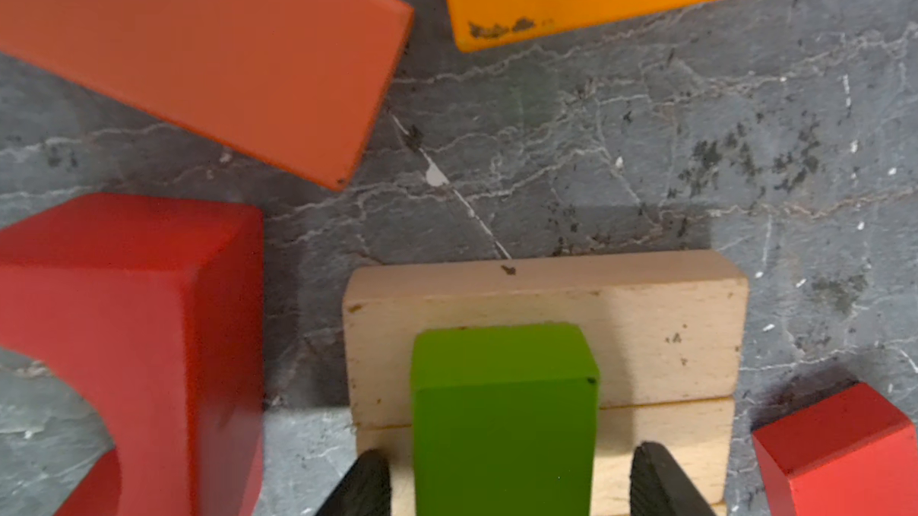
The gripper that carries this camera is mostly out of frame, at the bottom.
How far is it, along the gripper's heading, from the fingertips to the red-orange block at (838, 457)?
1.3 cm.

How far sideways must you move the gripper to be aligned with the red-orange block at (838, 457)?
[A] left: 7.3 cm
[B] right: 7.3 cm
B

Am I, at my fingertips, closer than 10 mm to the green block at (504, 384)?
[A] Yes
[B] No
B

